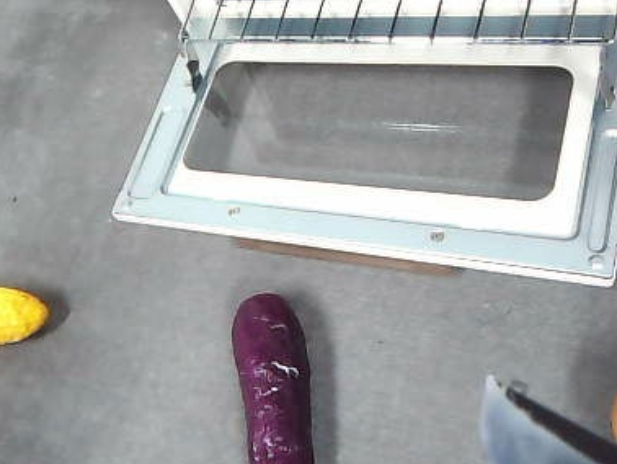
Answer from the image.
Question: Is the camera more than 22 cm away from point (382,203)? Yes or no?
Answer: Yes.

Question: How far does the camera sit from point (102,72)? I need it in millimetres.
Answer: 577 mm.

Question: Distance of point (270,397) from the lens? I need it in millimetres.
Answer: 378 mm.

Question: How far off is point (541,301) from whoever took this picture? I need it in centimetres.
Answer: 41.0 cm.

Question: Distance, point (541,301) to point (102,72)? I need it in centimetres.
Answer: 37.1 cm.

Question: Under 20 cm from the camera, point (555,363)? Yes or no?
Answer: No.

